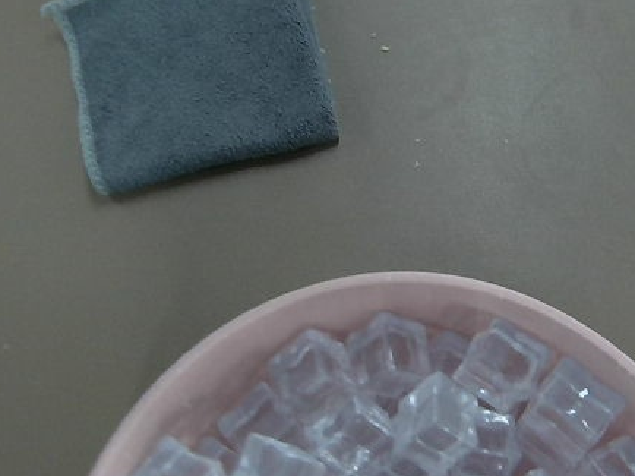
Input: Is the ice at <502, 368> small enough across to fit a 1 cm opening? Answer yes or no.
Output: No.
